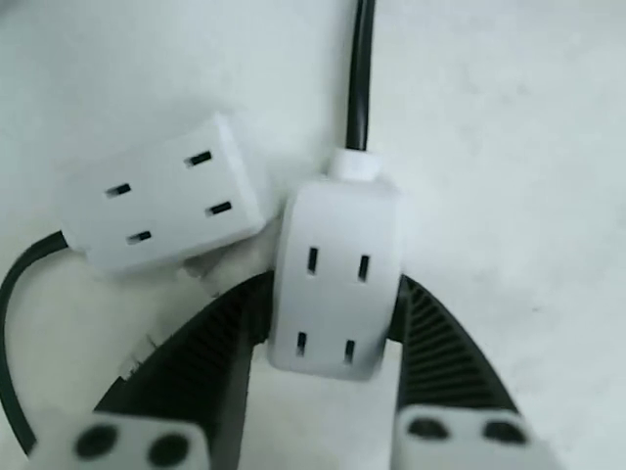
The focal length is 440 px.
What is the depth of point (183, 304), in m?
0.14
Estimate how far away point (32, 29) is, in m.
0.13
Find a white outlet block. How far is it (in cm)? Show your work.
Location: (337, 246)
Endpoints: (324, 376), (353, 151)
Span in the image = sqrt((353 - 324)^2 + (376 - 151)^2) = 227 px
Physical span: about 6.0 cm
Distance from the camera = focal length * physical span / span in the image = 440 * 6.0 / 227 = 11.6 cm
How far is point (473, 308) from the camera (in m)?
0.13
